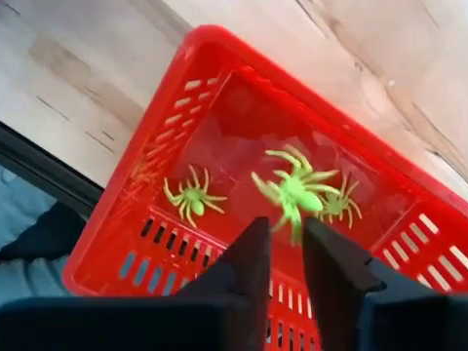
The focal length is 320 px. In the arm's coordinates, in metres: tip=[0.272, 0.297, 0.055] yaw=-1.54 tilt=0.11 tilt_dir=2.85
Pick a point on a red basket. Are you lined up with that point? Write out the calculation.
Red basket: at (430, 219)
Going straight down, the gripper lands at: (284, 159)
Offset right in the image ≈ 0.077 m
Offset up in the image ≈ -0.029 m
Image right, in the arm's axes = (cos(yaw), sin(yaw)) = (cos(-1.54), sin(-1.54)) = (0.031, -1.000)
Image up, in the arm's axes = (-sin(yaw), cos(yaw)) = (1.000, 0.031)
Move = offset right × image right + offset up × image up = 0.077 × (0.031, -1.000) + (-0.029) × (1.000, 0.031) = (-0.027, -0.078) m
Goal = tip + move = (0.272, 0.297) + (-0.027, -0.078) = (0.245, 0.219) m
Length of the move = √((-0.027)² + (-0.078)²) = 0.083 m
Lined up (within 0.02 m)? 0.083 ≥ 0.02, so no
